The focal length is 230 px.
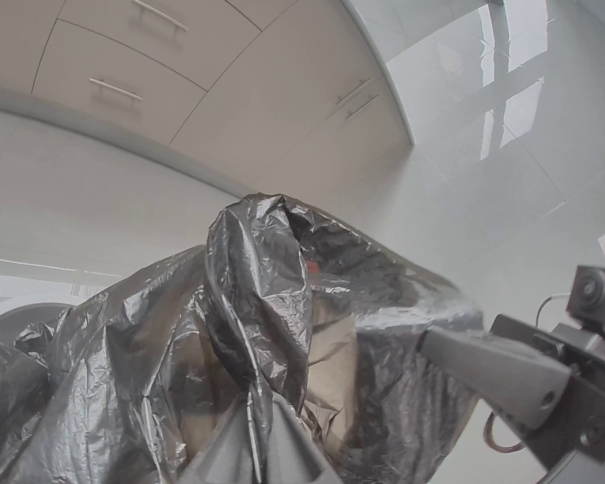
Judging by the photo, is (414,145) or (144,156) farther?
(414,145)

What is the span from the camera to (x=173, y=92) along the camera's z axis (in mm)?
522

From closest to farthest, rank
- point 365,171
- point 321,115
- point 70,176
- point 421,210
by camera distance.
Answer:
point 70,176
point 321,115
point 421,210
point 365,171

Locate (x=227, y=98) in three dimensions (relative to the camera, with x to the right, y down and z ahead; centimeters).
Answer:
(-20.1, -43.6, 60.9)

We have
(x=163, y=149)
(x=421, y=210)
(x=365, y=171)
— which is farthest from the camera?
(x=365, y=171)

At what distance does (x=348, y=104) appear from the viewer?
774 mm

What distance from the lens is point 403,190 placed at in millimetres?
1028

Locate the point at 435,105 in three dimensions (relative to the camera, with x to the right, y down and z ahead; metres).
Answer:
(0.673, -0.678, 1.014)

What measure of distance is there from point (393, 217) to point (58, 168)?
122.0 cm

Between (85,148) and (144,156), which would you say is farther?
(144,156)

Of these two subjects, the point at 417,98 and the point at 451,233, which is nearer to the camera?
the point at 451,233

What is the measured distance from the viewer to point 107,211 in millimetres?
468

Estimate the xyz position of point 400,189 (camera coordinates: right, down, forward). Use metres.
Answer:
(0.447, -0.244, 1.035)

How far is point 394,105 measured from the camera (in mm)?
830

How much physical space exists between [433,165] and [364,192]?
0.343 metres

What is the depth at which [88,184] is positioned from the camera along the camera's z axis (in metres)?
0.451

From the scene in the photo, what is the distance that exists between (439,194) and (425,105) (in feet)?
1.611

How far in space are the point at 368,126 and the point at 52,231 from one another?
107.7 centimetres

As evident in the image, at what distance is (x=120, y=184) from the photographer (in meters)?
0.544

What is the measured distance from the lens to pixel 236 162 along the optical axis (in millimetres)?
825

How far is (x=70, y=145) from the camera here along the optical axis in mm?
445

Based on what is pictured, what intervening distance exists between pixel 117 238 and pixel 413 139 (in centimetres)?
121.8

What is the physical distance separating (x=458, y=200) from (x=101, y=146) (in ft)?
4.354
